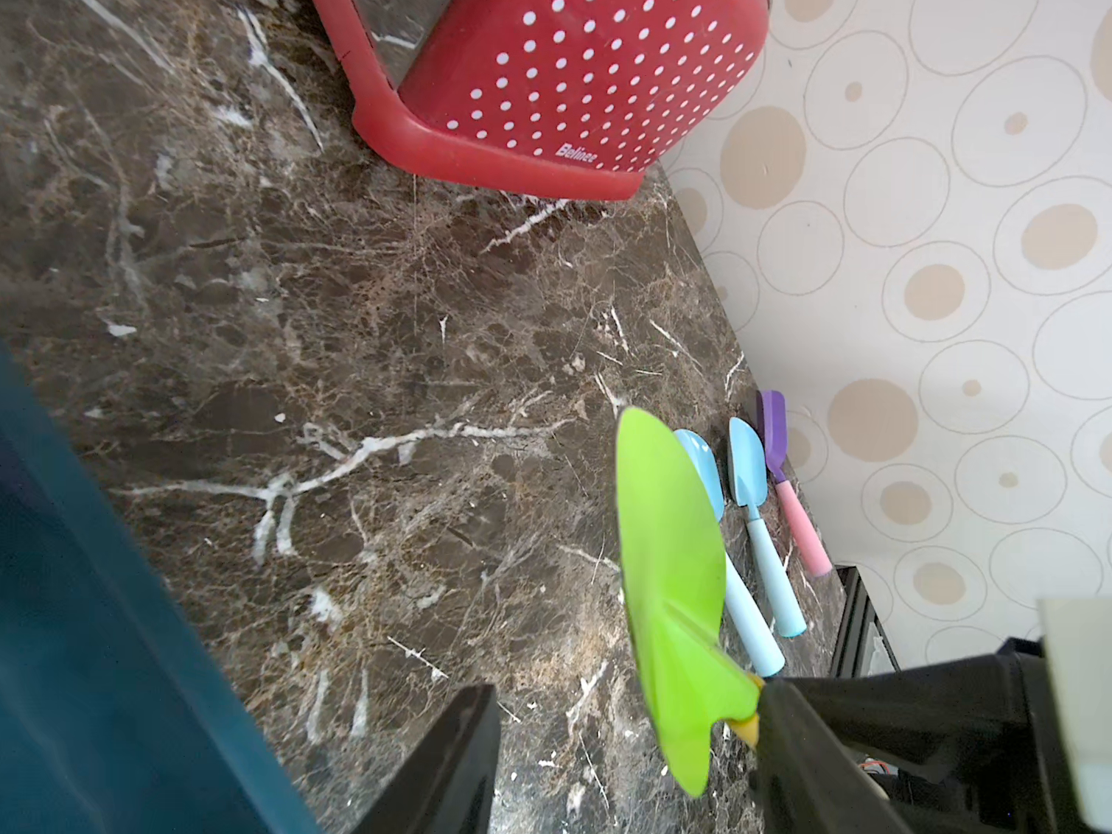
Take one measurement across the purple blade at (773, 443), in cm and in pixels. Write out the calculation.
Physical size ≈ 10.1 cm
Edges: (770, 391), (776, 482)
Apparent size = √((776 - 770)² + (482 - 391)²) = 91 px
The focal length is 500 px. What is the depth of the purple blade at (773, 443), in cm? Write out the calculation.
Depth = focal length · physical size / apparent size = 500 · 10.1 / 91 = 55.5 cm
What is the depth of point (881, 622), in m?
0.713
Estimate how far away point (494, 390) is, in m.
0.305
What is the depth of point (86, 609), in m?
0.122
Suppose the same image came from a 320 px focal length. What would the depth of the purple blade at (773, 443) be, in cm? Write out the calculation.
Depth = focal length · physical size / apparent size = 320 · 10.1 / 91 = 35.5 cm
